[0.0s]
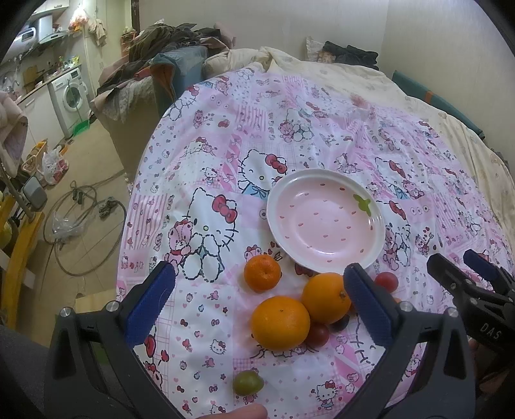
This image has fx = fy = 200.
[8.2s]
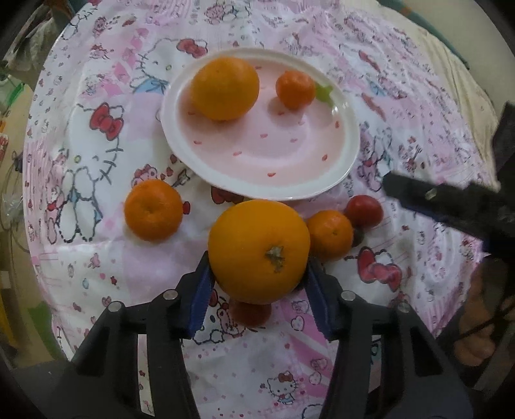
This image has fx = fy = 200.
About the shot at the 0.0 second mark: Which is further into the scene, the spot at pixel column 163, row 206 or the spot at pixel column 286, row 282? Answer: The spot at pixel column 163, row 206.
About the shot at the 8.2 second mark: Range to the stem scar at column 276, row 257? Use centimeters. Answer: 8.8cm.
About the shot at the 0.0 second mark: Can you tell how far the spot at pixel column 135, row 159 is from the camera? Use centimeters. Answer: 75.8cm.
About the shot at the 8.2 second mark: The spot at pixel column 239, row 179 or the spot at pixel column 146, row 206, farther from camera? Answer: The spot at pixel column 239, row 179.
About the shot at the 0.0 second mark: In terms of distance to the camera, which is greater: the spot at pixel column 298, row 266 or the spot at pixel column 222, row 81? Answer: The spot at pixel column 222, row 81.
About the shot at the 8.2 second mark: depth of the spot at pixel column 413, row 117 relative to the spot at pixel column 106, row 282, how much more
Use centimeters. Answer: 12.4cm.
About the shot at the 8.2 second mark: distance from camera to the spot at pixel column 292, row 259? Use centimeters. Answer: 9.2cm.
